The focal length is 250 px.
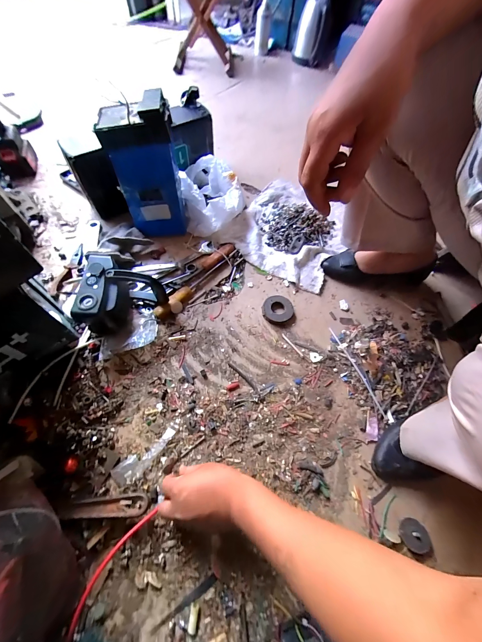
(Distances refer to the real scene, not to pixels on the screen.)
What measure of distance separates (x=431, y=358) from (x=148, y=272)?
627mm

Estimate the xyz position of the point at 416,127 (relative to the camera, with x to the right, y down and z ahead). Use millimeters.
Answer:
(193, -213, 277)

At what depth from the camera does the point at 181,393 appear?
0.458 metres

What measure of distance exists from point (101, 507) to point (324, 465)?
0.338m

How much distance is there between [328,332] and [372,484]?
27.2 cm

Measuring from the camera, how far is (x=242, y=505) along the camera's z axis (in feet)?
0.936

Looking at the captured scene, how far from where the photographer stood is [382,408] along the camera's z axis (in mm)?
450

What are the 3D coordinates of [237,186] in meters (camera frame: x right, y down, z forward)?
(-0.009, -0.330, 0.618)

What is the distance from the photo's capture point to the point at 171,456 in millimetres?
403

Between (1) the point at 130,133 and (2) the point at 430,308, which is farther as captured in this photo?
(2) the point at 430,308

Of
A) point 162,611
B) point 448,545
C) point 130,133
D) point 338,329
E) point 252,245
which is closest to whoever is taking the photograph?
point 162,611

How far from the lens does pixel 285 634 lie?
316 millimetres

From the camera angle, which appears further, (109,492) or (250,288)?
(250,288)

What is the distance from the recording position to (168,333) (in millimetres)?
512

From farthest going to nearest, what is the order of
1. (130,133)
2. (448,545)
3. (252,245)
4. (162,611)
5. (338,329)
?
(252,245) > (338,329) > (130,133) > (448,545) > (162,611)

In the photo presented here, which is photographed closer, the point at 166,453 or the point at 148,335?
the point at 166,453

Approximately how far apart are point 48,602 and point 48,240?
664 millimetres

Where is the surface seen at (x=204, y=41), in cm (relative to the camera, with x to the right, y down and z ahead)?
(-16.9, -130.0, 116.9)

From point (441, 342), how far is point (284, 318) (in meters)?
0.340

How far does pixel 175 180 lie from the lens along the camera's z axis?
53.2 cm

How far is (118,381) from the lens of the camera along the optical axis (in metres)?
0.464

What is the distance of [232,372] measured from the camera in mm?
481

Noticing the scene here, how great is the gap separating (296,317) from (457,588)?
426 millimetres
